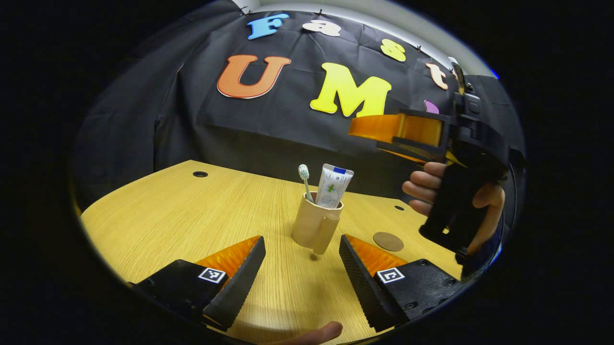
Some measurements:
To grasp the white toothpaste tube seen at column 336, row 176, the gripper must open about 1.5 inches.
